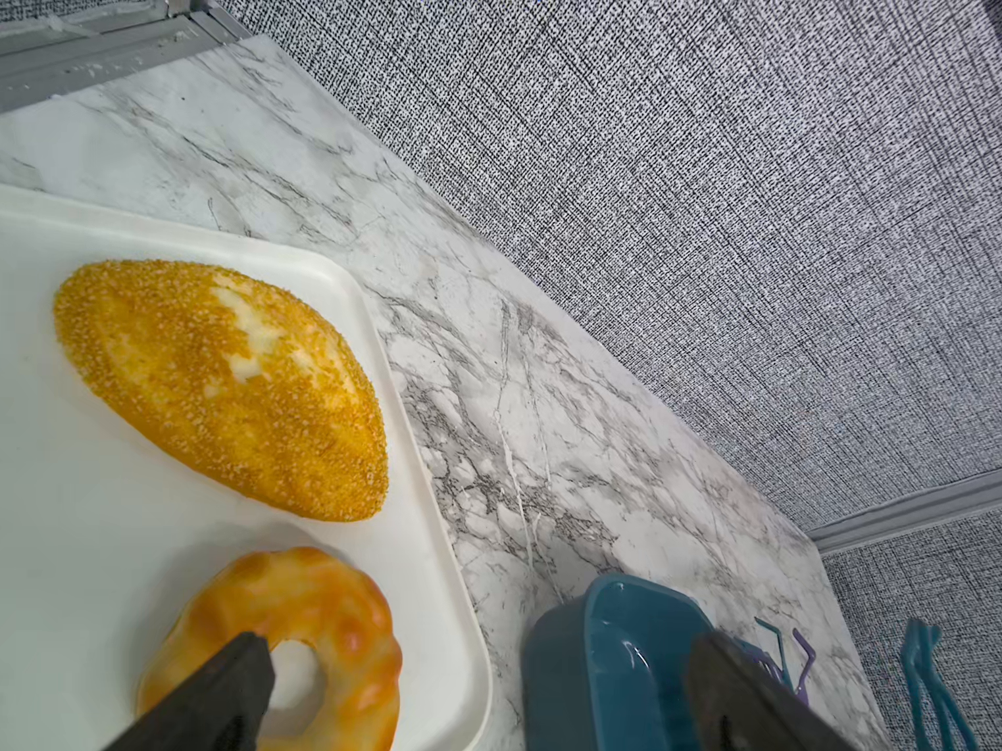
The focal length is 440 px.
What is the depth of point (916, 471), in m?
0.711
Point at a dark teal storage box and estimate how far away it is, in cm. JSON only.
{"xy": [587, 642], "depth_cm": 23.7}
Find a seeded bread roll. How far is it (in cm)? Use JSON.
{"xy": [205, 354], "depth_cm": 19.0}
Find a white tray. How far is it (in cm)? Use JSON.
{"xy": [47, 538], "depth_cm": 16.9}
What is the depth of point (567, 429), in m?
0.446
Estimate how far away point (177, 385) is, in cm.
18.6
